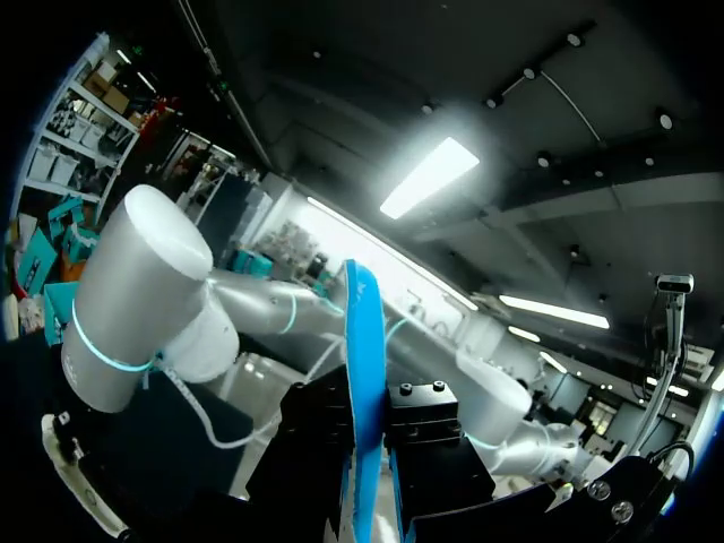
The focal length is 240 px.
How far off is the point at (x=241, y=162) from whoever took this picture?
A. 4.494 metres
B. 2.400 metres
A. 4.494 metres
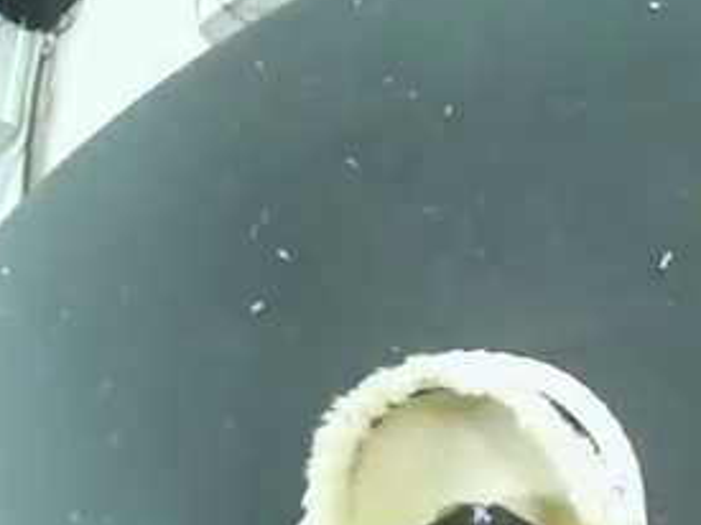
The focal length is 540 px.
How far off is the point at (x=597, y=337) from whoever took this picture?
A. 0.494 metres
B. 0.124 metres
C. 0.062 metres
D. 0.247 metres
B. 0.124 metres
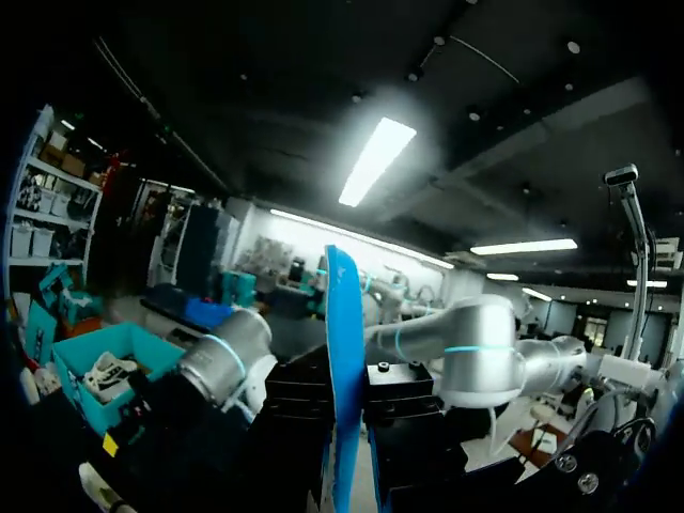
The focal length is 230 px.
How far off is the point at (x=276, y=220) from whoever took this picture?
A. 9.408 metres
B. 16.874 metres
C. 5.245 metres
C. 5.245 metres
